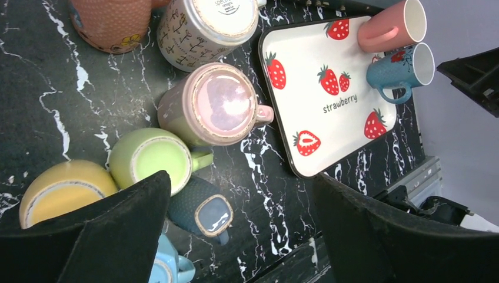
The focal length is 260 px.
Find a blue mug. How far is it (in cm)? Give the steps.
Location: (404, 70)
Endpoints: (393, 54), (411, 90)
Span in pixels = √((411 − 393)² + (90 − 54)²) = 40 px
True span ≈ 7.9 cm
Depth = focal length × true span / span in pixels = 260 × 7.9 / 40 = 51.4 cm
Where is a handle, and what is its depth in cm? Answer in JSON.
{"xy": [202, 157], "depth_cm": 28.3}
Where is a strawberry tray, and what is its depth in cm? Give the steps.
Location: (335, 115)
Endpoints: (312, 22), (348, 154)
Span in pixels = √((348 − 312)² + (154 − 22)²) = 137 px
True span ≈ 26.3 cm
Depth = focal length × true span / span in pixels = 260 × 26.3 / 137 = 49.9 cm
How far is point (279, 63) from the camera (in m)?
0.433
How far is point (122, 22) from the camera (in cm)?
24.6
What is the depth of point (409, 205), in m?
0.540
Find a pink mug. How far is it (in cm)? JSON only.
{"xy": [393, 29], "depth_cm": 46.1}
